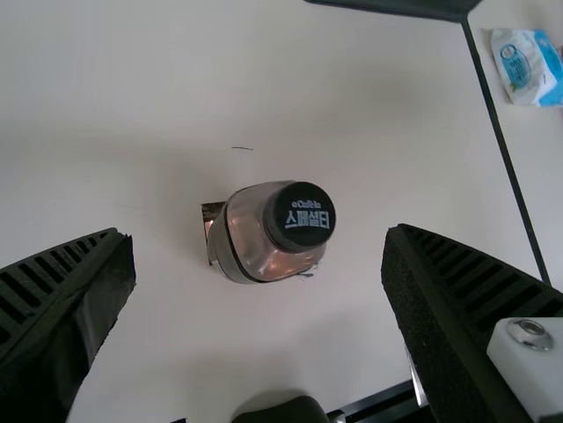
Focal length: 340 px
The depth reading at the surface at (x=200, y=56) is 374mm.
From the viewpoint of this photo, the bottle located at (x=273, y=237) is 192mm away.
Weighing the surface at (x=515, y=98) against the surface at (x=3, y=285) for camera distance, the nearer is the surface at (x=3, y=285).
